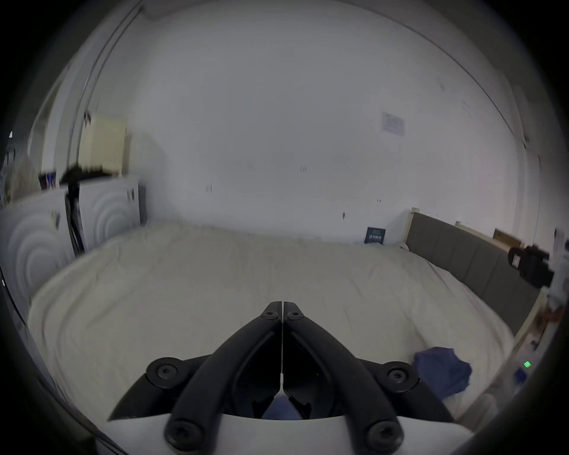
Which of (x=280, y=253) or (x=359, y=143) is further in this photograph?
(x=359, y=143)

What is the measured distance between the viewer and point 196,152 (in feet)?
3.326

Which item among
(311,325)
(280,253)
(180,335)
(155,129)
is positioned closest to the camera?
(311,325)

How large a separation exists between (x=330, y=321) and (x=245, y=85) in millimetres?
1410

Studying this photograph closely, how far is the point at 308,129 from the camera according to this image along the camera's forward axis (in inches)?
39.20

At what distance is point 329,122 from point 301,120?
0.624ft

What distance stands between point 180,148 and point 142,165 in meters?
0.417

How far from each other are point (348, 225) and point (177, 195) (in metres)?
1.304

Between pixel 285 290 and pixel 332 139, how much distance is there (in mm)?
993

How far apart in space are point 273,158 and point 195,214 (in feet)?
2.273

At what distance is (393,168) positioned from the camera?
1.072 meters

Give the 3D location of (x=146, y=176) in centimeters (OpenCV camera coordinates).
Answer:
(-112.8, -42.1, 103.7)

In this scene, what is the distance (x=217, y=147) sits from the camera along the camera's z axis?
3.323 feet

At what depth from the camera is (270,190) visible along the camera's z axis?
110.7 cm

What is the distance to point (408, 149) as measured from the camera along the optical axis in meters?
1.023

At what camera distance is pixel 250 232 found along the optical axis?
1.183 m

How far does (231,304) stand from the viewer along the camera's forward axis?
436mm

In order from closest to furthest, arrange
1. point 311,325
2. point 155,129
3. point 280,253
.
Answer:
point 311,325, point 280,253, point 155,129

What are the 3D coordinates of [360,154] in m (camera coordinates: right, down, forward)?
(0.535, -0.521, 1.046)

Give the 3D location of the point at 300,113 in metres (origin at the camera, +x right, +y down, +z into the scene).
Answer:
(0.104, -0.773, 0.960)

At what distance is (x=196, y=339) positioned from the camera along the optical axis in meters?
0.301

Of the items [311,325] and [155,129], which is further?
[155,129]

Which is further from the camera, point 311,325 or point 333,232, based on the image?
point 333,232
